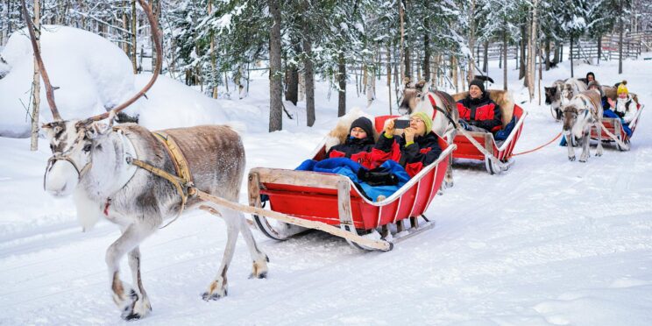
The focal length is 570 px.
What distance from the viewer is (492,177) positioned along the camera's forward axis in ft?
33.0

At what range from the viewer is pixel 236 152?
5.05 meters

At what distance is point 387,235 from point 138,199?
293 centimetres

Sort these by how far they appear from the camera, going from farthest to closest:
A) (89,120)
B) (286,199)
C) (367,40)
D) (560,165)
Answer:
(367,40)
(560,165)
(286,199)
(89,120)

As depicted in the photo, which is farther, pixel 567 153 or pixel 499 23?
pixel 499 23

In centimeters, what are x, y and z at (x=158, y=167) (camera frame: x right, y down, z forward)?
(-124, 4, 417)

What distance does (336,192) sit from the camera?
5430mm

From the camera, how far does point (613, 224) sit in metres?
6.47

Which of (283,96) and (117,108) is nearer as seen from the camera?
(117,108)

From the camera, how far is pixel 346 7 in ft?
57.5

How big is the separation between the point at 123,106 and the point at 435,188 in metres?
3.72

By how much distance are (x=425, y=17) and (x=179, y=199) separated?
651 inches

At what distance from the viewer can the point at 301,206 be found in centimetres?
571

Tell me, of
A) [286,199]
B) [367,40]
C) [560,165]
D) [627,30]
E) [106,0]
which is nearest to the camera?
[286,199]

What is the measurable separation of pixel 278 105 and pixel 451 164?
661 centimetres

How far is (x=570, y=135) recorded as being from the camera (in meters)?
11.4

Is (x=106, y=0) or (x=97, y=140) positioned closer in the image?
(x=97, y=140)

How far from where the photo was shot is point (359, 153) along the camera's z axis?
6.87m

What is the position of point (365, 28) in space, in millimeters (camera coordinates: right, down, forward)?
(1539, -5192, 21812)

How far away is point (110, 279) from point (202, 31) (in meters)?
13.5

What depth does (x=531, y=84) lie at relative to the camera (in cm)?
2478

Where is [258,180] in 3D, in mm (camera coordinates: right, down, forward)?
(-683, 174, 5754)

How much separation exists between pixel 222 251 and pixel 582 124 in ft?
27.7
